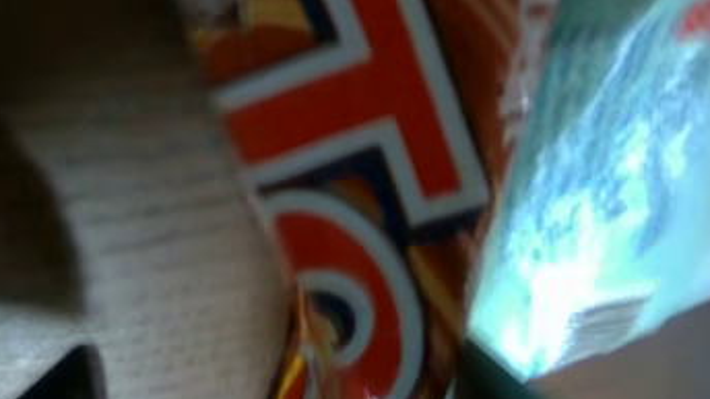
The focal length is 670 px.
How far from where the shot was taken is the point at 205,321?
0.374 ft

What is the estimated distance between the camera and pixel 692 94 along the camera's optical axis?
0.316 ft

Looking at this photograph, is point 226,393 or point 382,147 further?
point 226,393

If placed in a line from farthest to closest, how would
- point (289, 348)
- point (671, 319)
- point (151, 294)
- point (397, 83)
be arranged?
point (671, 319)
point (289, 348)
point (151, 294)
point (397, 83)

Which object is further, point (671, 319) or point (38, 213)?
point (671, 319)

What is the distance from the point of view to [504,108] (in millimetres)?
78

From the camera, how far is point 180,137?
3.81 inches

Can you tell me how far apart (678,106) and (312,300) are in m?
0.056

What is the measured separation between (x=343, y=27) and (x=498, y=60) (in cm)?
1.8

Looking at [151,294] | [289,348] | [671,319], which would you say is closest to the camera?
[151,294]

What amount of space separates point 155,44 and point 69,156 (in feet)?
0.065

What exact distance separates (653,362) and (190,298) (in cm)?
14.1

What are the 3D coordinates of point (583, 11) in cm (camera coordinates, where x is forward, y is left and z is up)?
(8.3, -2.7, 2.3)

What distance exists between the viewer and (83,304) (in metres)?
0.101

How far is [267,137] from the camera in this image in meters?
0.077

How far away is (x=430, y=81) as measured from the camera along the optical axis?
76 millimetres

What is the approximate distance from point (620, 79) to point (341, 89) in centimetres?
3.8

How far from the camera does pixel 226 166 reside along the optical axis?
0.337ft

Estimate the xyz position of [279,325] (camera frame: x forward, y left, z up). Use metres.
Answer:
(0.123, 0.014, -0.023)

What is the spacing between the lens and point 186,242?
10.5 centimetres

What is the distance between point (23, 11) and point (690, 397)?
214mm

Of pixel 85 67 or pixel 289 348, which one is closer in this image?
pixel 85 67

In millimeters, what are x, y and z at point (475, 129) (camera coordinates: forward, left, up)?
(78, -13, 8)
